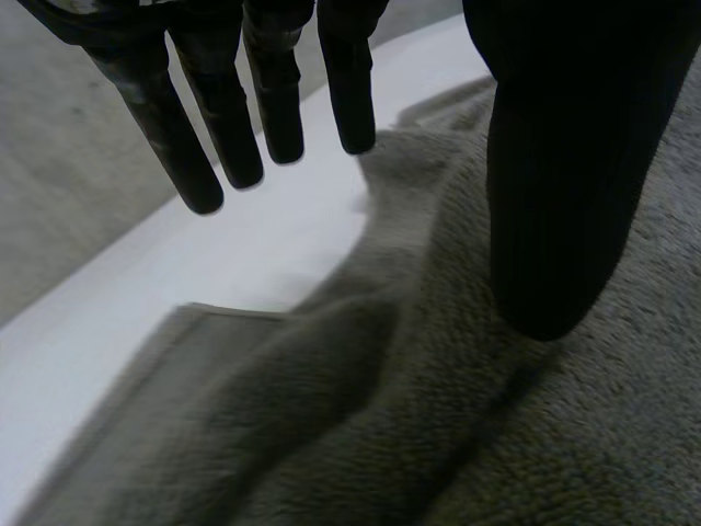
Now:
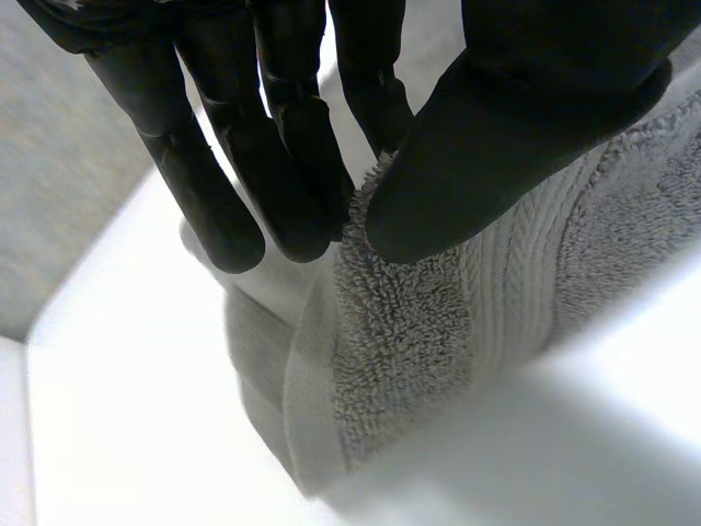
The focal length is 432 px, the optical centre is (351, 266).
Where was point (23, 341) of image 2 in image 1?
out of view
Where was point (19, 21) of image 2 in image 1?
out of view
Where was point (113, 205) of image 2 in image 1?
out of view
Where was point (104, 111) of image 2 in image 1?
out of view
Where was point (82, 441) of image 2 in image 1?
out of view
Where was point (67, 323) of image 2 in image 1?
out of view
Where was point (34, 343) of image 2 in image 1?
out of view
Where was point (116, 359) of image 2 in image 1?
out of view
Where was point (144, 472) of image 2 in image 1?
out of view
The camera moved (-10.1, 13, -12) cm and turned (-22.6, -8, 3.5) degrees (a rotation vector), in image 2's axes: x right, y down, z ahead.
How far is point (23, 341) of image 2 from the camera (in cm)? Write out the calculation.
Match in image 1: out of view, so can't triangulate
Depth ≈ 62.7 cm
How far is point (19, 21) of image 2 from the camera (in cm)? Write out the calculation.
Match in image 1: out of view, so can't triangulate
Depth ≈ 51.1 cm
